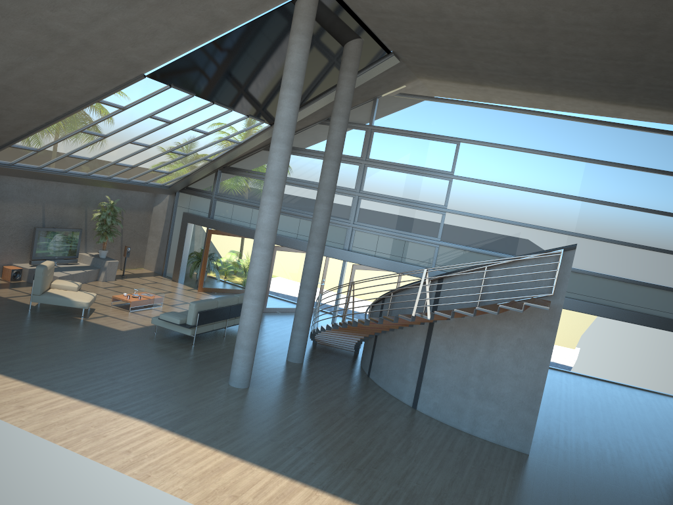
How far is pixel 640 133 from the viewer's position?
14259mm

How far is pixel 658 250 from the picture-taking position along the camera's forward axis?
1422 centimetres

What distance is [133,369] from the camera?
10.3 meters

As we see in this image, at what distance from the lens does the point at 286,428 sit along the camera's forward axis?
9049mm

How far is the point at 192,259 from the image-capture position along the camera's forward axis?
20086 millimetres

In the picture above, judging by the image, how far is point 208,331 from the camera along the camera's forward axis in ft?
42.6

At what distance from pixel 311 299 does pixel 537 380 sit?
488 centimetres

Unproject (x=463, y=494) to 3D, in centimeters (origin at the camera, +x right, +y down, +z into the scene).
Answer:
(174, 331, 796)

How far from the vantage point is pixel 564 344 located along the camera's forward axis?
2110 centimetres

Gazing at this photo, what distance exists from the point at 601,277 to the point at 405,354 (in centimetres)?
629

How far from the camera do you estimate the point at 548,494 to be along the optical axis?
334 inches

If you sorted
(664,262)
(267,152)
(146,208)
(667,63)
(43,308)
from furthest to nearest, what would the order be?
1. (146,208)
2. (267,152)
3. (664,262)
4. (43,308)
5. (667,63)

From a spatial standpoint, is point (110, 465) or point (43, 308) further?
point (43, 308)

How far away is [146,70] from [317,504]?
821 cm

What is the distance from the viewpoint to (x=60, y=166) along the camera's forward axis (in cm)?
1434

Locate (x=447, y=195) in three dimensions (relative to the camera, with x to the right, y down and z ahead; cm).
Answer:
(293, -150, 1535)

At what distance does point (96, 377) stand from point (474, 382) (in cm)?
642

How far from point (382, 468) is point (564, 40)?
25.8 ft

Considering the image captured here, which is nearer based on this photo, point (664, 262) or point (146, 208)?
point (664, 262)

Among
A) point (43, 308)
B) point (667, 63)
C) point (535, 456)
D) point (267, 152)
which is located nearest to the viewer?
point (535, 456)

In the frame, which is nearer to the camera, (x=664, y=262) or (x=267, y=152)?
(x=664, y=262)

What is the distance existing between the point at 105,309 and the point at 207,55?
6696 mm

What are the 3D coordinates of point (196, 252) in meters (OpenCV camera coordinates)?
(-4.72, -0.01, 19.68)
